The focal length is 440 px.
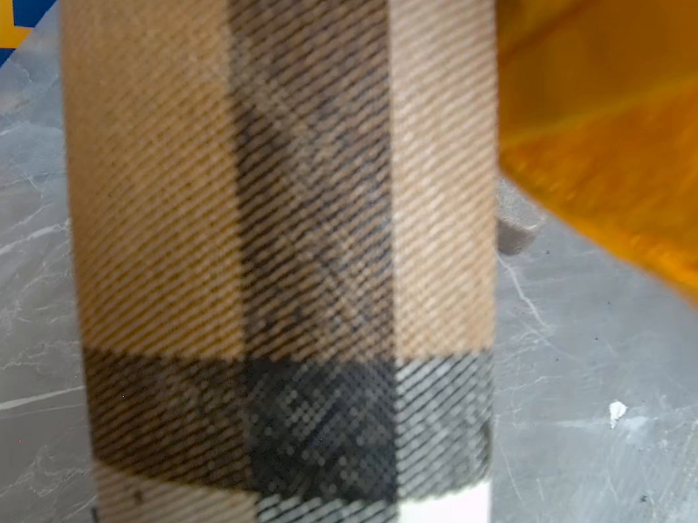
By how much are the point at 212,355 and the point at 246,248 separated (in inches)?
0.57

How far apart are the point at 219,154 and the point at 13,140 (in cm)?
43.7

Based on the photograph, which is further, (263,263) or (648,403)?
(648,403)

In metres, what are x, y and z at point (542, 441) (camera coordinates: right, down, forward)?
(0.102, 0.091, 0.247)

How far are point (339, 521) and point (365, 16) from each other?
0.201 feet

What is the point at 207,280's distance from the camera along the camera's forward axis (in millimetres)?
58

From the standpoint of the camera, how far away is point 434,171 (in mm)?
59

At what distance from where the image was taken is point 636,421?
9.75 inches

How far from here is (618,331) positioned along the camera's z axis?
266 millimetres

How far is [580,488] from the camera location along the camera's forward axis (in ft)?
0.78

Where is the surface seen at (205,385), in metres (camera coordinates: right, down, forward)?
(-0.020, 0.016, 0.058)

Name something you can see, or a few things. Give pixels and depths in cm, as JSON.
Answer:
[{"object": "eyeglass case", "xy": [290, 242], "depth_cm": 5.7}]

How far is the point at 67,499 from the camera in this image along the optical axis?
252 mm

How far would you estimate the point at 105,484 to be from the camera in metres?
0.06

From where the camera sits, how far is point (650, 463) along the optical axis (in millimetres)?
240

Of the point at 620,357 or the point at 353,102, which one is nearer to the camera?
the point at 353,102

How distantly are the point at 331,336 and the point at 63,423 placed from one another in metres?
0.30
